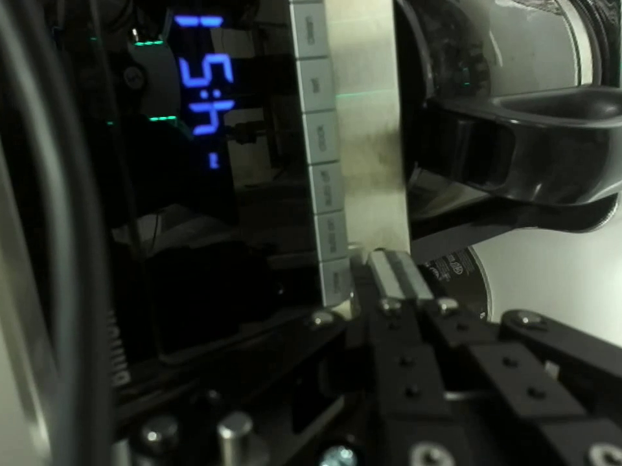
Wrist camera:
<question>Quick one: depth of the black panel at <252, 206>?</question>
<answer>roughly 15.1 cm</answer>
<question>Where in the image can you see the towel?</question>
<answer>I'd need a view that shows the towel, and this one doesn't.</answer>
